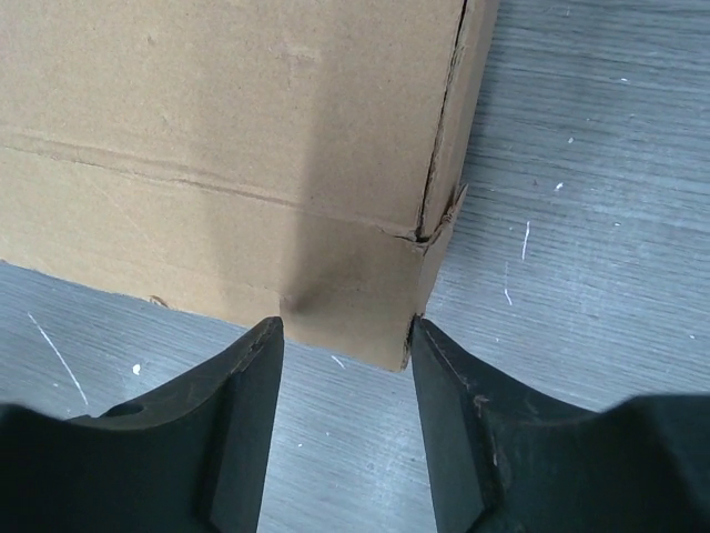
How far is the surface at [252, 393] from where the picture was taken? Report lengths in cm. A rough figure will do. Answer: 10 centimeters
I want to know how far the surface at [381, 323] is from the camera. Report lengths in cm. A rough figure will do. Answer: 14 centimeters
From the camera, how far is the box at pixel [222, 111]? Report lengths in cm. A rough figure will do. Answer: 13 centimeters
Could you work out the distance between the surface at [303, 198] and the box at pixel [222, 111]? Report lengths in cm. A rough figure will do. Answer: 4 centimeters
